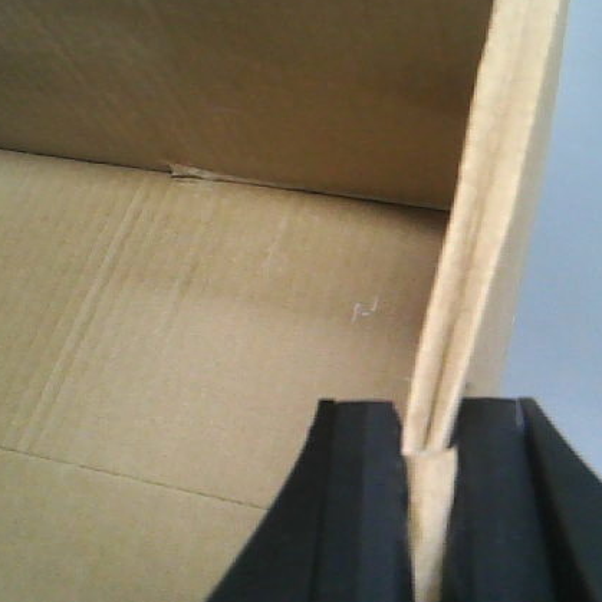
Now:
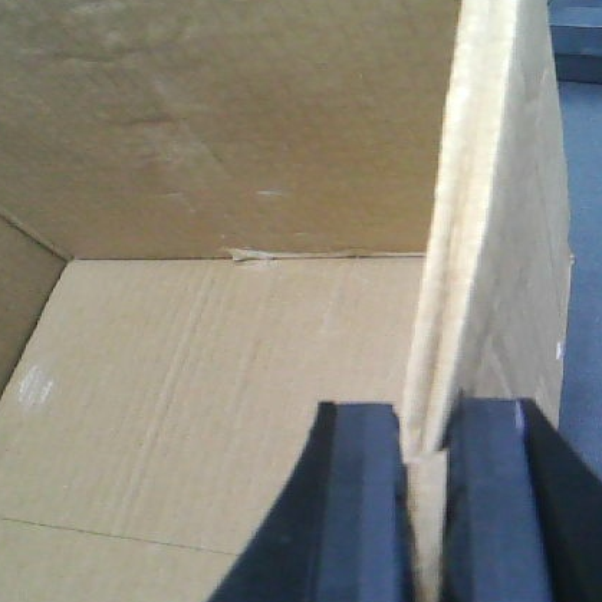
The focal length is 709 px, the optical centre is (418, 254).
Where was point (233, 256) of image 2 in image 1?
[172, 171]
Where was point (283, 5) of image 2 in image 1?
out of view
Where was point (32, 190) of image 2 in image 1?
out of view
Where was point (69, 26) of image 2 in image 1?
out of view
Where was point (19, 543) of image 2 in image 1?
out of view
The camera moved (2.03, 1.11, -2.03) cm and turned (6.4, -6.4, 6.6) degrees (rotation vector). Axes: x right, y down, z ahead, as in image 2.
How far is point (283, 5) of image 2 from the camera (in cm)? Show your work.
In image 1: out of view, so can't triangulate
Estimated depth ≈ 24.1 cm
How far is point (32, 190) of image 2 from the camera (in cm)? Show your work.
In image 1: out of view, so can't triangulate
Estimated depth ≈ 36.0 cm
